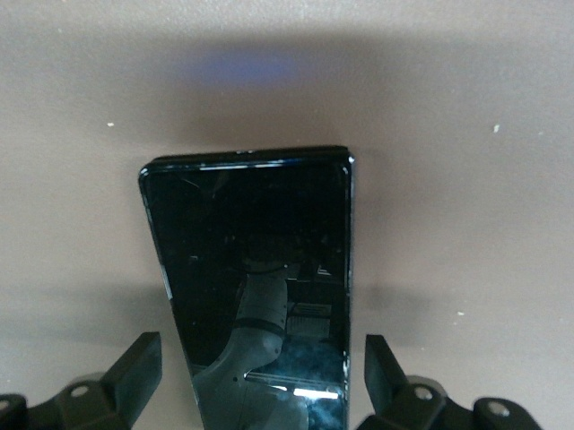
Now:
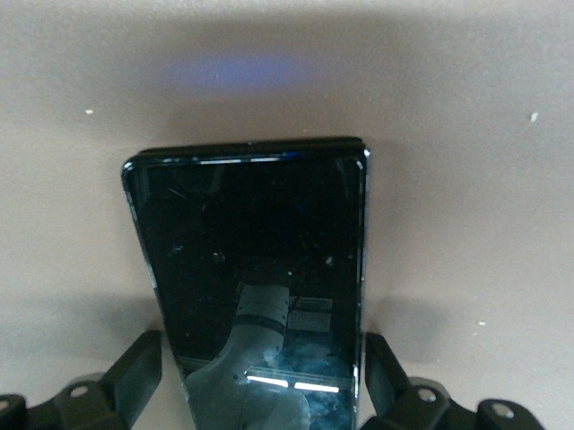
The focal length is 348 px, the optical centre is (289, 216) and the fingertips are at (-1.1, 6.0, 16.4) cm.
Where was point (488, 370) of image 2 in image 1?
[468, 357]
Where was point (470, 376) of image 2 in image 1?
[452, 364]
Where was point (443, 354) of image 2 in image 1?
[427, 342]
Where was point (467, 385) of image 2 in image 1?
[450, 372]
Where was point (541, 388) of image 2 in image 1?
[517, 374]
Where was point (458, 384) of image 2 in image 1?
[442, 371]
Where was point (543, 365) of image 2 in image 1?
[518, 353]
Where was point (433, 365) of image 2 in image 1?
[418, 353]
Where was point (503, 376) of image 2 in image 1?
[482, 363]
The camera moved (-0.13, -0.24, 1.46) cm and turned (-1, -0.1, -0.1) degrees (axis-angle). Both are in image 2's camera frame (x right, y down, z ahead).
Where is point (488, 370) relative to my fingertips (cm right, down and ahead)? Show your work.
Same point in image 1: (468, 357)
Lens distortion: small
Corrected for the turn = (468, 357) rotated by (1, 0.1, 0.1) degrees = (467, 350)
Parallax in x = 467 - 488 = -21 px
Pixels from centre = 467 - 289 = 178 px
Depth = (focal length * move right - pixels from centre * move ahead) / parallax = (348 * (-0.13) - 178 * 1.46) / (-21) = (-45.24 - 259.88) / (-21) = -305.12 / (-21) = 14.5 cm
Right of the camera = (x - centre x) * depth / focal length = (488 - 289) * 14.5 / 348 = 8.3 cm
Down from the camera = (y - centre y) * depth / focal length = (370 - 216) * 14.5 / 348 = 6.4 cm
Offset = (right, down, depth) - fingertips = (8.3, 6.4, 14.5) - (-1.1, 6.0, 16.4) = (9.4, 0.4, -1.9) cm
Between the fingers? no
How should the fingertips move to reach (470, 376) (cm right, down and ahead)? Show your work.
Same point in image 1: (452, 364)
Lens distortion: small
Corrected for the turn = (452, 364) rotated by (1, 0.1, 0.1) degrees = (451, 357)
Parallax in x = 451 - 470 = -19 px
Pixels from centre = 451 - 289 = 162 px
Depth = (focal length * move right - pixels from centre * move ahead) / parallax = (348 * (-0.13) - 162 * 1.46) / (-19) = (-45.24 - 236.52) / (-19) = -281.76 / (-19) = 14.8 cm
Right of the camera = (x - centre x) * depth / focal length = (470 - 289) * 14.8 / 348 = 7.7 cm
Down from the camera = (y - centre y) * depth / focal length = (376 - 216) * 14.8 / 348 = 6.8 cm
Offset = (right, down, depth) - fingertips = (7.7, 6.8, 14.8) - (-1.1, 6.0, 16.4) = (8.8, 0.8, -1.6) cm
Between the fingers? no
